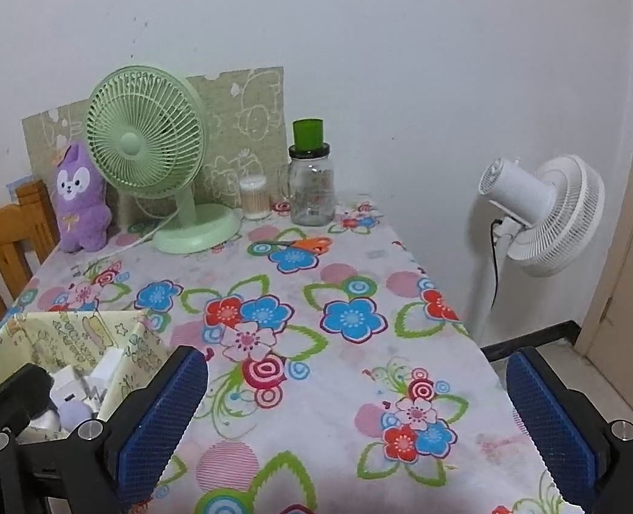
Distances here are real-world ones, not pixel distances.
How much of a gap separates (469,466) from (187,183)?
0.533m

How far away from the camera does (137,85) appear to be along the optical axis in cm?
45.2

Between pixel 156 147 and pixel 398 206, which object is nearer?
pixel 156 147

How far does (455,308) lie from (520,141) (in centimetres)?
51.5

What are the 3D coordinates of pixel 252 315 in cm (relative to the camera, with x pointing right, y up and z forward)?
(-8.4, -7.5, 47.5)

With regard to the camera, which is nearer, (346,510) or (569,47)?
(346,510)

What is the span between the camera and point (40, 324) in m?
0.329

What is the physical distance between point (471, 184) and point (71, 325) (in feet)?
2.808

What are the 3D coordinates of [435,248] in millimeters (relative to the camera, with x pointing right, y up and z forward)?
(304, 22, 924)

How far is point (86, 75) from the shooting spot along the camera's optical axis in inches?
23.27

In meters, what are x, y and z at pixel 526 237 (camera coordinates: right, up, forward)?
(0.451, 0.039, 0.715)

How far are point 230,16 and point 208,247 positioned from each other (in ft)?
1.437

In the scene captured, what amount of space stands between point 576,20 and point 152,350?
3.632 feet

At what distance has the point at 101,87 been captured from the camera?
1.491 feet

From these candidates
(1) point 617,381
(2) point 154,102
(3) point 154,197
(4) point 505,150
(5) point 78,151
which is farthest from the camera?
(1) point 617,381

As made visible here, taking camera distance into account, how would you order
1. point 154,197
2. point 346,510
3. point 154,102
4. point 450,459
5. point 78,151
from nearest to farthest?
point 346,510, point 450,459, point 154,102, point 154,197, point 78,151

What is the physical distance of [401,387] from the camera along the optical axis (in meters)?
0.356

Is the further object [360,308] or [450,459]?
[360,308]

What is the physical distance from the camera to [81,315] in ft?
1.063

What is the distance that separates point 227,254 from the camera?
612mm

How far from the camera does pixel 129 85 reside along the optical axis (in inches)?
17.76

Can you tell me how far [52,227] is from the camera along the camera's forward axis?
0.699 metres

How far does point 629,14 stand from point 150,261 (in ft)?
4.511
